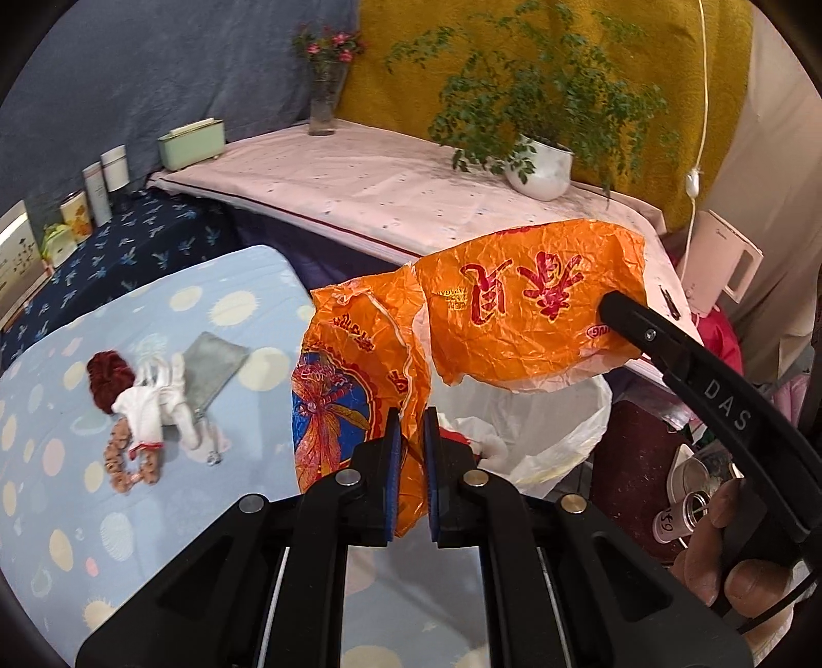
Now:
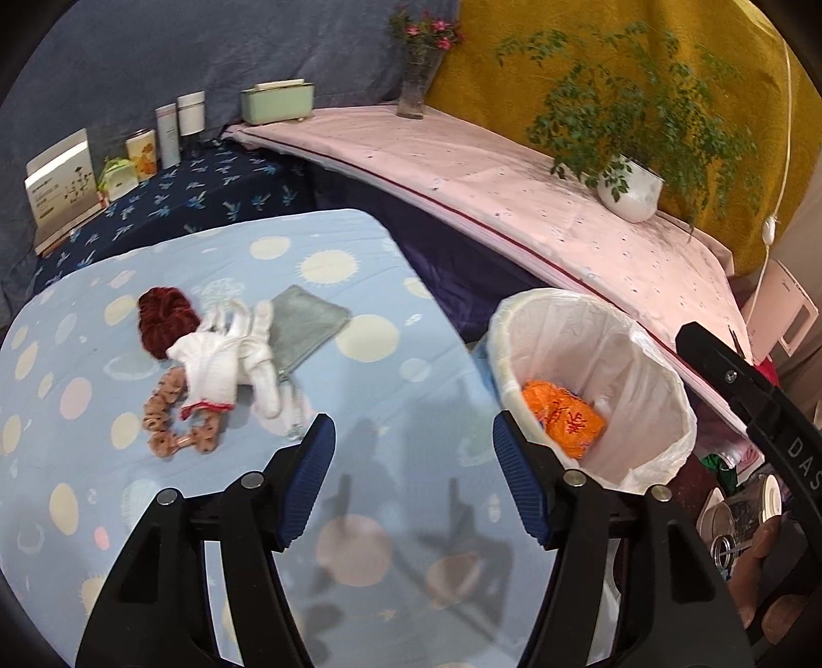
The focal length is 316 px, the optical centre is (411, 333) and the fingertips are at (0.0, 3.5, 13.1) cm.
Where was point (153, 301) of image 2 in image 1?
[98, 365]
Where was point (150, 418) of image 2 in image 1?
[109, 463]
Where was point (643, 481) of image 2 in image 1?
[548, 466]
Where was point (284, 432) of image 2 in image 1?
[204, 459]
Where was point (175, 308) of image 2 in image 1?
[114, 369]
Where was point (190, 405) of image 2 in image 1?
[133, 447]
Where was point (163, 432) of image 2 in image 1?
[120, 473]
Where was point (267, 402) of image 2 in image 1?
[189, 437]
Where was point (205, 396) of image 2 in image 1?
[141, 439]
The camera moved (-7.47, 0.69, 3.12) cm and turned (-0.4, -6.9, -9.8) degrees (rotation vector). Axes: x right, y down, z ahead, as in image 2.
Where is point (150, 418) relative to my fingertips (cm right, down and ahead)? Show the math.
In image 1: (109, 463)
Lens distortion: too large to triangulate
Estimated depth ≈ 16.5 cm
Right of the camera ≈ -19.1 cm
Down from the camera ≈ 6.2 cm
From the fingertips = (right, down, depth) - fingertips = (-19.1, 6.2, 16.5) - (0.0, 3.5, 13.1) = (-19.1, 2.7, 3.4) cm
Is that point where the fingertips would close? no
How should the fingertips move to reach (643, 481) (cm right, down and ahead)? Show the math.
In image 1: (548, 466)
Lens distortion: too large to triangulate
Estimated depth ≈ 19.2 cm
Right of the camera ≈ 19.7 cm
Down from the camera ≈ 12.6 cm
From the fingertips = (right, down, depth) - fingertips = (19.7, 12.6, 19.2) - (0.0, 3.5, 13.1) = (19.7, 9.1, 6.1) cm
Is that point where the fingertips would close? no
